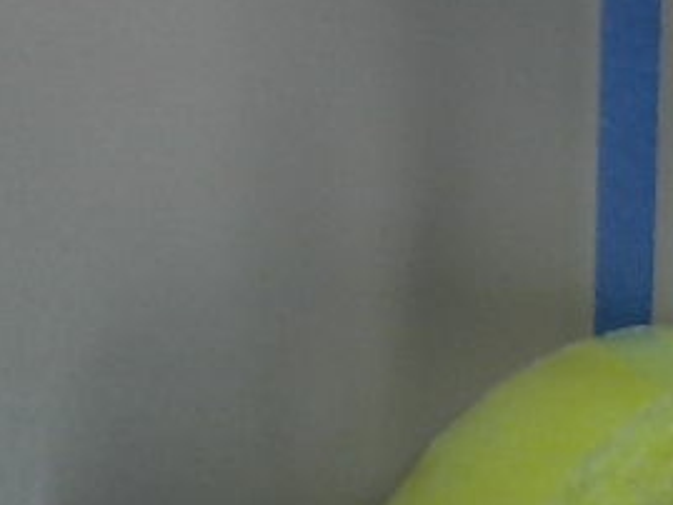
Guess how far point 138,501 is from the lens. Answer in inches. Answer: The depth is 6.5 inches.
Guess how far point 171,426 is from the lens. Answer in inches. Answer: The depth is 6.5 inches.
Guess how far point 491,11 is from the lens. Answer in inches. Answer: The depth is 6.9 inches.
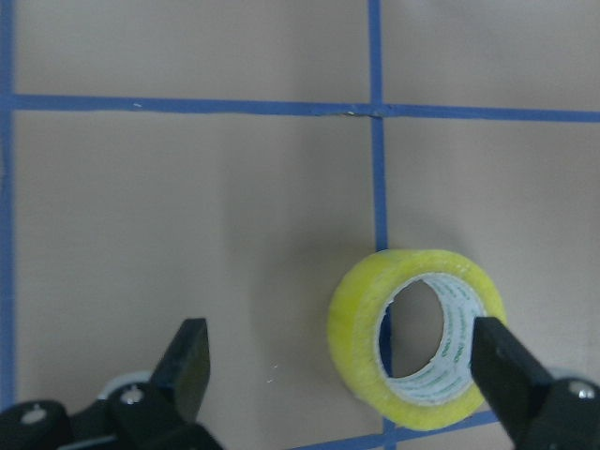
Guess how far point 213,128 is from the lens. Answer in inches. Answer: The depth is 11.4 inches.
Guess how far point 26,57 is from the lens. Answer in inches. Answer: The depth is 10.3 inches.
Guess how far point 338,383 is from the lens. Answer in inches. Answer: The depth is 12.1 inches.
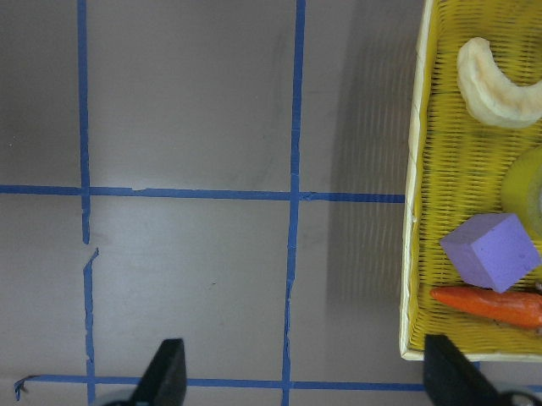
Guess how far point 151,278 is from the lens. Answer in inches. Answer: The depth is 18.6 inches.
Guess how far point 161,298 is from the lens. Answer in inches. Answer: The depth is 18.8 inches.
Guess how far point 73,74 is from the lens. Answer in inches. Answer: The depth is 17.4 inches.
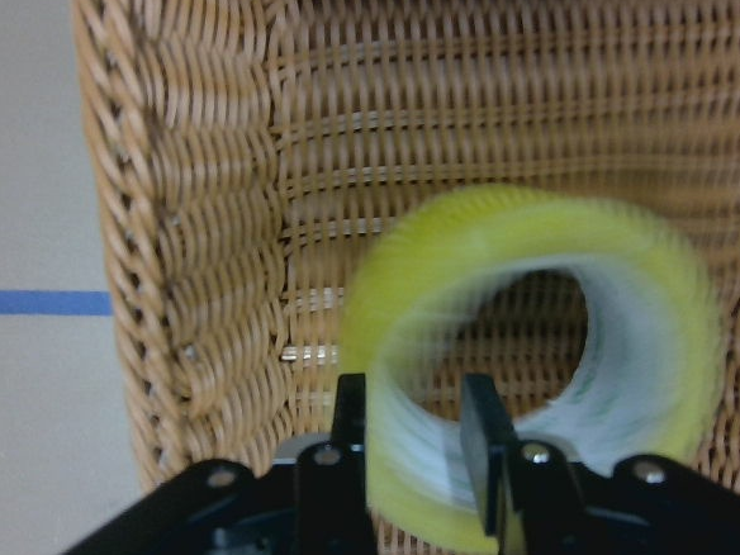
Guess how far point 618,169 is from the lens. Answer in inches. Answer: The depth is 8.4 inches.
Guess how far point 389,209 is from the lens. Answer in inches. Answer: The depth is 8.5 inches.
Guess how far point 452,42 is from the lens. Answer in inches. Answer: The depth is 8.0 inches.
